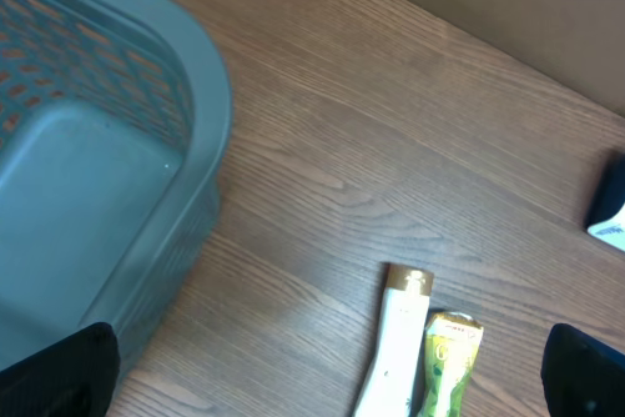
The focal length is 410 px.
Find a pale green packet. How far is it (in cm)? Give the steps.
Pixel: (453, 332)
Opposite edges: (424, 368), (470, 375)
Span in pixels = √((470 - 424)² + (375 - 368)²) = 47 px
Real span ≈ 4.7 cm
Distance from the camera = focal length × real span / span in pixels = 410 × 4.7 / 47 = 41.0 cm
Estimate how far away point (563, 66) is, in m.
0.49
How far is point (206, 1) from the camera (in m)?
0.50
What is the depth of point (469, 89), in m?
0.51
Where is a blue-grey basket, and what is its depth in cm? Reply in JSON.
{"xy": [90, 196], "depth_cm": 44.1}
